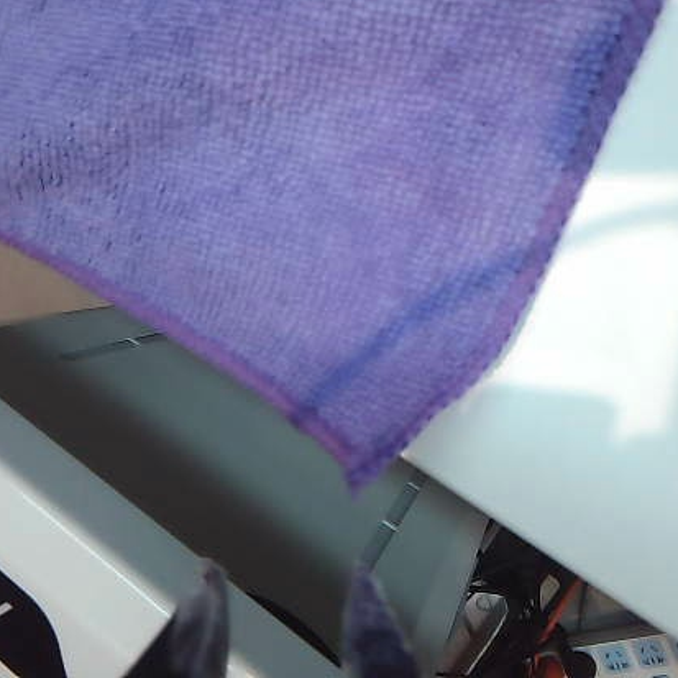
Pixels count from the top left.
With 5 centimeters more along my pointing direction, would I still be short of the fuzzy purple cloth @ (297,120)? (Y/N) Y
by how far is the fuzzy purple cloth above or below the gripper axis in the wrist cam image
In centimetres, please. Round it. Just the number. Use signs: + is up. 3
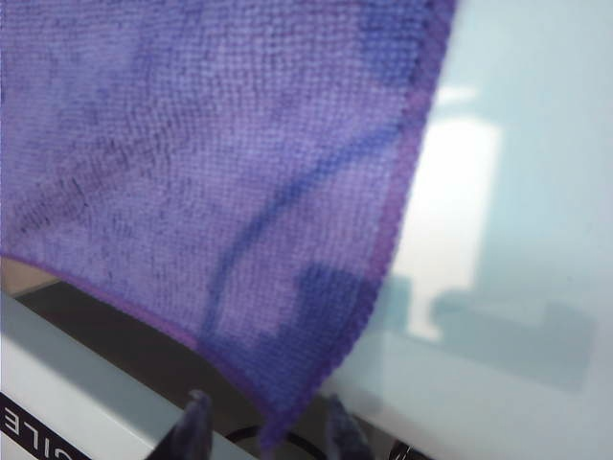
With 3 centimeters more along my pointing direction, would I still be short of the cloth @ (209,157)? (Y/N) Y
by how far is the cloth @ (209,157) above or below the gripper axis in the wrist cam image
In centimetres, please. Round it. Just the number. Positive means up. 4
